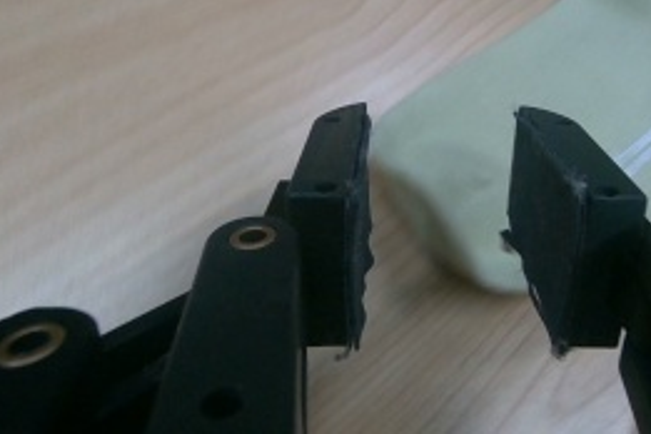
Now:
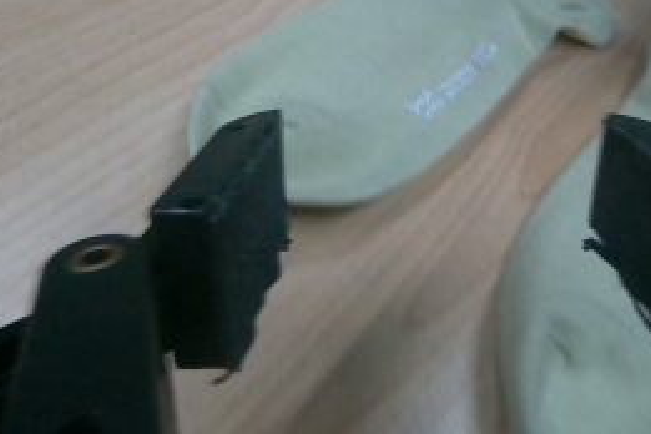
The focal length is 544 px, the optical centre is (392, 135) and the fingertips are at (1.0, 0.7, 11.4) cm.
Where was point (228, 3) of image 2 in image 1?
[350, 21]
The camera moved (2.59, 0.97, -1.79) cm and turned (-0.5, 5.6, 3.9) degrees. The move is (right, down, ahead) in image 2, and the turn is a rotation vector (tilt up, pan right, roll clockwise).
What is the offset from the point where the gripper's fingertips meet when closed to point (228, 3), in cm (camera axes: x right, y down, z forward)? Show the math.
Match in image 1: (350, 21)
Lens distortion: small
Without the rotation = (350, 21) rotated by (0.5, -5.6, -3.9) degrees = (288, 19)
Shift in x = 288 - 228 = 60 px
Pixels from centre = 288 - 392 = -104 px
Depth = (focal length * move right - pixels from centre * move ahead) / shift = (544 * 2.59 - (-104) * (-1.79)) / 60 = (1408.96 - 186.16) / 60 = 1222.8 / 60 = 20.4 cm
Right of the camera = (x - centre x) * depth / focal length = (228 - 392) * 20.4 / 544 = -6.1 cm
Down from the camera = (y - centre y) * depth / focal length = (3 - 135) * 20.4 / 544 = -4.9 cm
Offset = (right, down, depth) - fingertips = (-6.1, -4.9, 20.4) - (1.0, 0.7, 11.4) = (-7.1, -5.6, 9.0) cm
Would the fingertips close on that exact spot? no
